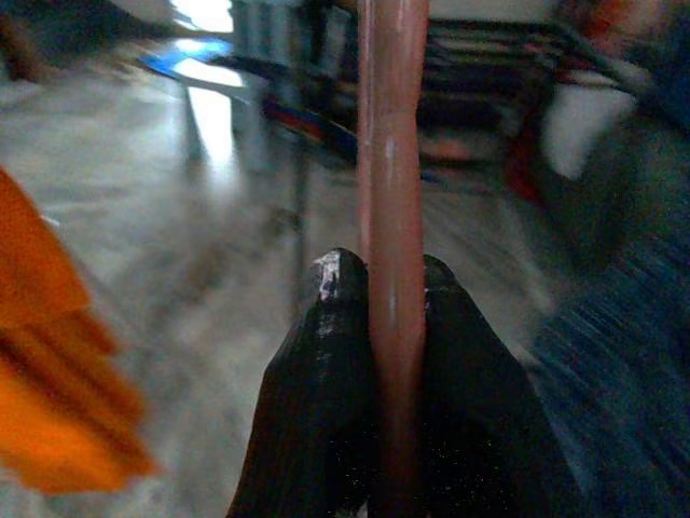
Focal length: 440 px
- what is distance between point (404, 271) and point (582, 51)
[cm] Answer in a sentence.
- The vector from point (404, 271) to point (582, 51) has a length of 95.9 cm.
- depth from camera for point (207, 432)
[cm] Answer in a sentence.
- From the lens, point (207, 432) is about 79.0 cm away.
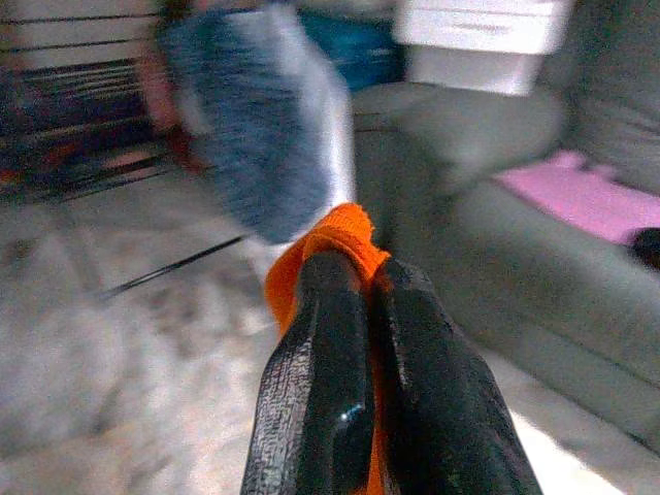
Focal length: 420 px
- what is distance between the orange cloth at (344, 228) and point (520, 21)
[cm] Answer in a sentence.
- The vector from the orange cloth at (344, 228) to point (520, 21) has a length of 114.8 cm.
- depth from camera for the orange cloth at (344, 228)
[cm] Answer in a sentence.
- From the lens, the orange cloth at (344, 228) is about 9.4 cm away.
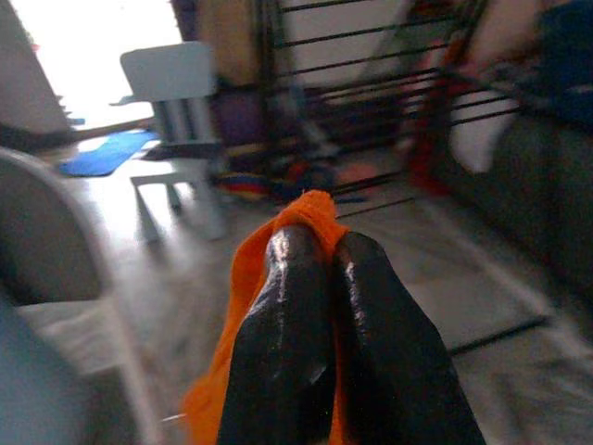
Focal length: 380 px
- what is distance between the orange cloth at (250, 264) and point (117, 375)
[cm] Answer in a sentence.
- The vector from the orange cloth at (250, 264) to point (117, 375) has a length of 41.1 cm.
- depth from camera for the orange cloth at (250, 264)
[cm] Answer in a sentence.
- From the lens, the orange cloth at (250, 264) is about 12.0 cm away.
